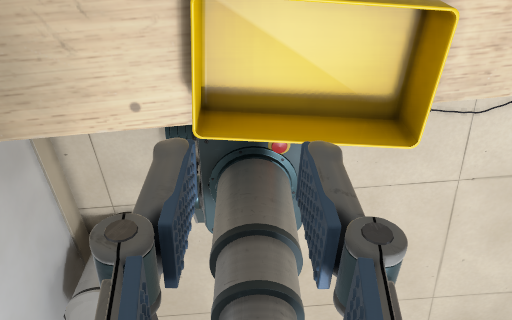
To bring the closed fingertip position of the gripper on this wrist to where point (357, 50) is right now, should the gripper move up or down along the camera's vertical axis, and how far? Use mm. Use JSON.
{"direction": "up", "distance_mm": 80}

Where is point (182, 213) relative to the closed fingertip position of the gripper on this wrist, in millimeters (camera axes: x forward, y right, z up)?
(-19, -18, -4)

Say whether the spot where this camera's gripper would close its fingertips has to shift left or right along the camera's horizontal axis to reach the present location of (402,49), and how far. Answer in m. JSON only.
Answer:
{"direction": "right", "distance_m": 0.096}

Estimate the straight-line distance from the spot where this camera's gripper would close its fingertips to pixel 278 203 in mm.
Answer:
635

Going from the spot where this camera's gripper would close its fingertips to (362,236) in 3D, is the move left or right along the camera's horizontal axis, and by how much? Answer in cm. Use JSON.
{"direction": "right", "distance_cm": 2.8}

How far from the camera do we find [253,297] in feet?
1.953

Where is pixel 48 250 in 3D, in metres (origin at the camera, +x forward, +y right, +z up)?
(1.266, -0.630, -0.275)

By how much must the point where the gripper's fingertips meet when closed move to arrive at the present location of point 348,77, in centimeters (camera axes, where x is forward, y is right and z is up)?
(13.8, 6.3, 6.5)

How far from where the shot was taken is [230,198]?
78.2 centimetres

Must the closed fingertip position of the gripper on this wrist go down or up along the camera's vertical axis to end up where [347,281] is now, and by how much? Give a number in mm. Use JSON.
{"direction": "down", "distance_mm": 20}

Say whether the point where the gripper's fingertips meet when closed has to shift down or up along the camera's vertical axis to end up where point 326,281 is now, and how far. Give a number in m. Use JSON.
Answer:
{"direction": "down", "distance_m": 0.023}

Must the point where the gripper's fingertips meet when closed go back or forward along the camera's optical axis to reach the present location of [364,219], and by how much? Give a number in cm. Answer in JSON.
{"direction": "back", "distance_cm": 2.9}

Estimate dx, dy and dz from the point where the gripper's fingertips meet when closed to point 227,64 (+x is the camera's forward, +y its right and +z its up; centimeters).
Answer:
(13.2, -1.6, 7.2)

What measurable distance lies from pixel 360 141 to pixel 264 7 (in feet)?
0.329

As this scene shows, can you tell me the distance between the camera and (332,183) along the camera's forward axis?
0.394 feet

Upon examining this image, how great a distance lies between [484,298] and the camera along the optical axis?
5.779 ft

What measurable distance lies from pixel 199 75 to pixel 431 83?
0.453ft

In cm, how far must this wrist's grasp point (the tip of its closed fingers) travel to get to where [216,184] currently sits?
77.8

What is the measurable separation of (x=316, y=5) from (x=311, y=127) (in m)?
0.075

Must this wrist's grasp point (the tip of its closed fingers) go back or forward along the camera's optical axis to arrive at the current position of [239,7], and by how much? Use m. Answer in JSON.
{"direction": "forward", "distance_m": 0.113}
